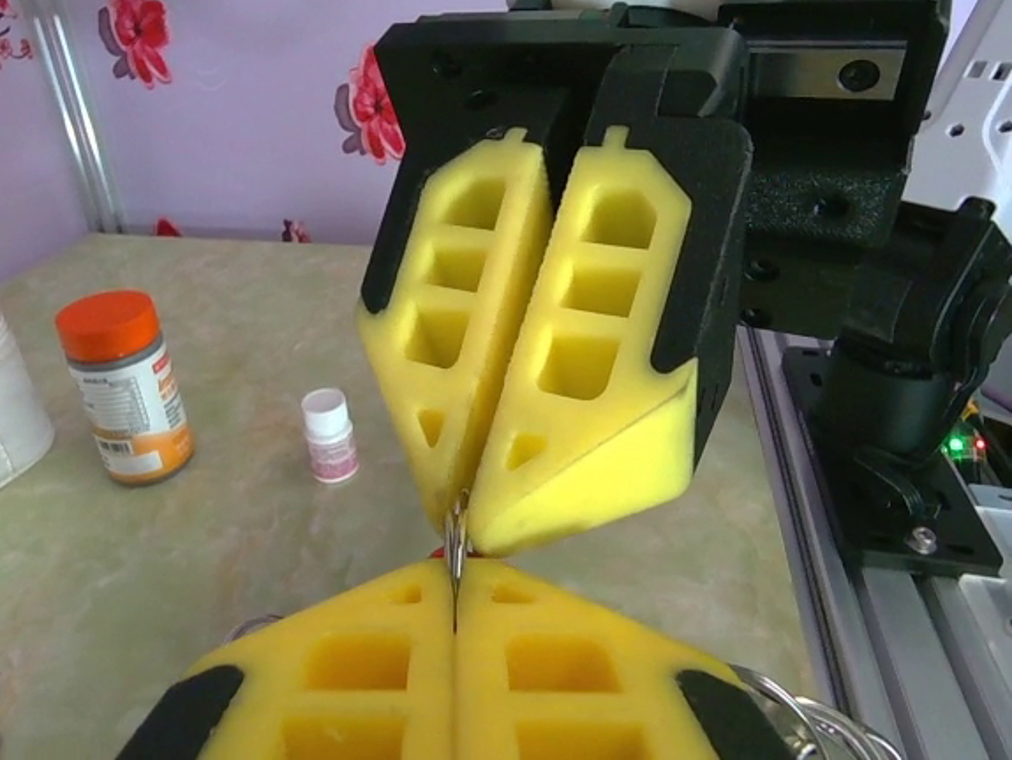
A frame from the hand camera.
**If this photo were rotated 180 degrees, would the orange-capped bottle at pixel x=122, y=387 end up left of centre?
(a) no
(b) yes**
a

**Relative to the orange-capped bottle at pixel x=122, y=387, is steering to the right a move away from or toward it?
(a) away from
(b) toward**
a

